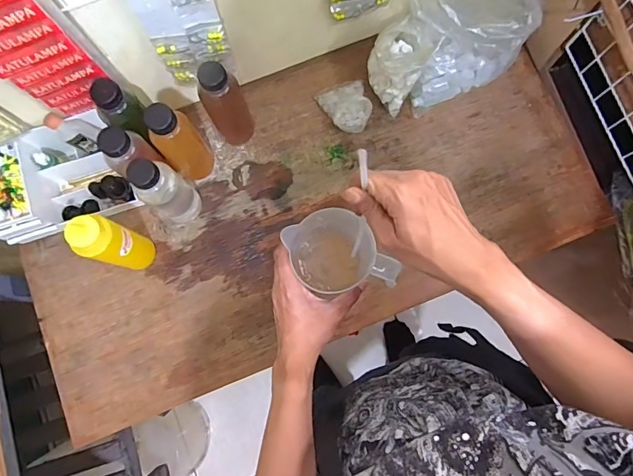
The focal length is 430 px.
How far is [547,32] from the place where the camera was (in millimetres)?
899

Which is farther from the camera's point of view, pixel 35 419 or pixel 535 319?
pixel 35 419

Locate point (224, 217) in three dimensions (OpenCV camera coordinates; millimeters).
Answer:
(-164, -37, 761)

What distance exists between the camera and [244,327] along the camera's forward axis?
73.0cm

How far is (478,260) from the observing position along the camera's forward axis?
1.213 feet

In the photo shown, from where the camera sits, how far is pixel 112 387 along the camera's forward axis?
2.335 ft

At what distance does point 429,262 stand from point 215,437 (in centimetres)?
128.5

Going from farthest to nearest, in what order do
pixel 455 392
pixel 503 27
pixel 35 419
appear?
pixel 35 419 > pixel 503 27 > pixel 455 392

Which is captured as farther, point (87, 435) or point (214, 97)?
point (87, 435)

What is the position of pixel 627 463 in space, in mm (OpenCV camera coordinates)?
(191, 138, 260)

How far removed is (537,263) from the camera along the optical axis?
1.02 m

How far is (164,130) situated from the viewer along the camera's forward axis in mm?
599

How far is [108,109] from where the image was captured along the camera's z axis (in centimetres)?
62.3

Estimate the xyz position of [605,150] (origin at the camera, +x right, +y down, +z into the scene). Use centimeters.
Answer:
(56.6, -17.0, 83.4)

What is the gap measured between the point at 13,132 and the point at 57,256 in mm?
220

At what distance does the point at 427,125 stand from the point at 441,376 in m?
0.48

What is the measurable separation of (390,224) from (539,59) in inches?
31.16

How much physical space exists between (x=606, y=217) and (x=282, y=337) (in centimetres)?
63.1

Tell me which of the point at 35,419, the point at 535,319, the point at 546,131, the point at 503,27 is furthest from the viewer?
the point at 35,419

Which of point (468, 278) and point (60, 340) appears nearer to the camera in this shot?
point (468, 278)

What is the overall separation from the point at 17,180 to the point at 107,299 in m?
0.24

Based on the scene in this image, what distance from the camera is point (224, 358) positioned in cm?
71.6

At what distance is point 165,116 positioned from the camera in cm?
59.0
